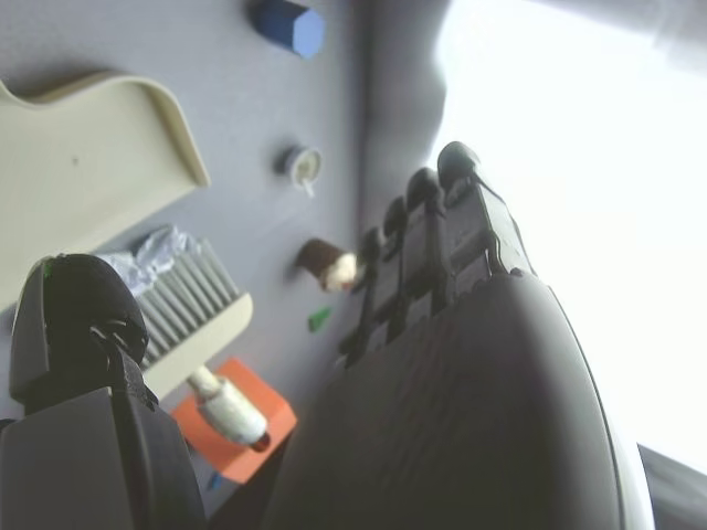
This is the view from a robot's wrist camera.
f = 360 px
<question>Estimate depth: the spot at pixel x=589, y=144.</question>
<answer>About 0.312 m</answer>
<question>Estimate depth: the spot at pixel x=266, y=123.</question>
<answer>About 0.321 m</answer>
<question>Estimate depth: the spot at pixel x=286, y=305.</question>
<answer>About 0.520 m</answer>
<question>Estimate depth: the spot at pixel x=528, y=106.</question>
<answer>About 0.319 m</answer>
